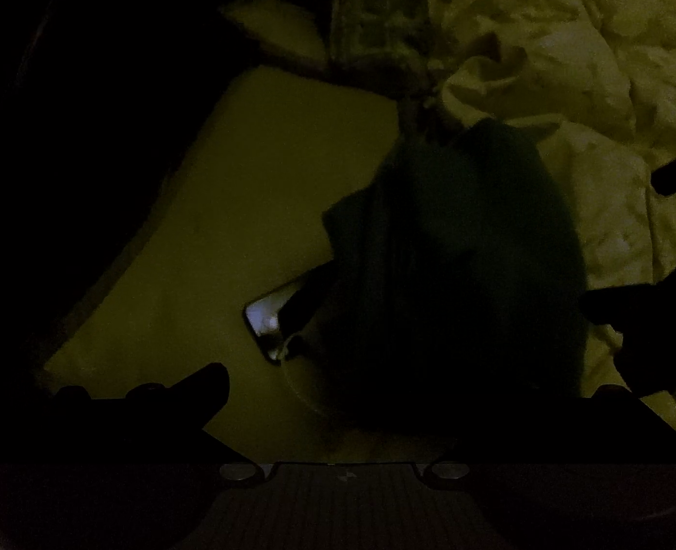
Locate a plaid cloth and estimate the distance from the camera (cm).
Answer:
[378, 20], 54.1 cm

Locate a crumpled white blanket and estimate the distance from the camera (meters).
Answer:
[572,69], 0.347 meters

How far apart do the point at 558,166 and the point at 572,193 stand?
35 mm

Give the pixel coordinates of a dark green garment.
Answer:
(466, 263)

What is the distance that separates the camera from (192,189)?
1.550ft

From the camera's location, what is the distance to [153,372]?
349 mm

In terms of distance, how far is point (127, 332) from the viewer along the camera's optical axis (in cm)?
36.6

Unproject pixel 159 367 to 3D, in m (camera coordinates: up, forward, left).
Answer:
(-0.099, 0.353, 0.194)

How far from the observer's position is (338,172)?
1.616 ft

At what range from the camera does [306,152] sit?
0.506 metres

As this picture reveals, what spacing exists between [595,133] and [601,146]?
0.026 metres

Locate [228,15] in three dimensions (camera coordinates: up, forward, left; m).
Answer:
(0.450, 0.494, 0.193)

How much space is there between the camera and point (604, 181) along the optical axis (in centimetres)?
32.8

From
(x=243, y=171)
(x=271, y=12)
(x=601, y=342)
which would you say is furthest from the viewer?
(x=271, y=12)

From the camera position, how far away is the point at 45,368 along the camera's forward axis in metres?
0.315

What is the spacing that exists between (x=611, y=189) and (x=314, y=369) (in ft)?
1.296

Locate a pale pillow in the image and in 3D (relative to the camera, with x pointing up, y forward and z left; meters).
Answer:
(257, 200), at (0.098, 0.467, 0.107)

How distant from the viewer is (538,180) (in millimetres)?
239

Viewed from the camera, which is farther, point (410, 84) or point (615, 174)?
point (410, 84)

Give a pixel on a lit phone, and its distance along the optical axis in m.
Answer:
(276, 317), 0.381 m

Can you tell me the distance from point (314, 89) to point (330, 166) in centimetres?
18.5

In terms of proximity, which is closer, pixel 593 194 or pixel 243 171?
pixel 593 194
